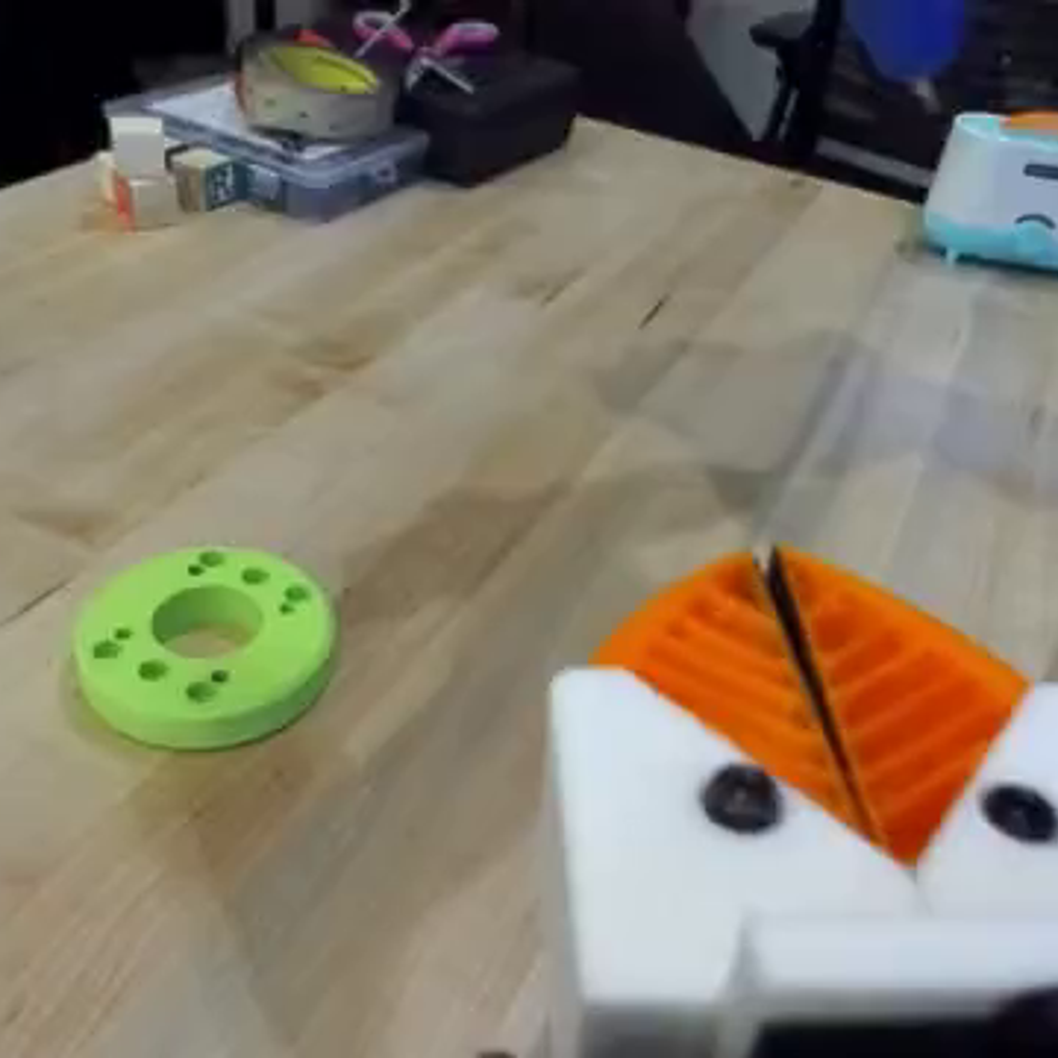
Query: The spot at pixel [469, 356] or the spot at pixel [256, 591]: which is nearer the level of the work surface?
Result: the spot at pixel [469, 356]
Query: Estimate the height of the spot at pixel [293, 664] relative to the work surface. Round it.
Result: 2 cm
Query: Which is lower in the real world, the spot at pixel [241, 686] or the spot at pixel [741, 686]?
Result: the spot at pixel [241, 686]
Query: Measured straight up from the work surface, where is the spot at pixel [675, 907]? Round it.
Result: 21 cm
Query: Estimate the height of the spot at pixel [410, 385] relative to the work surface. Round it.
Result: 0 cm
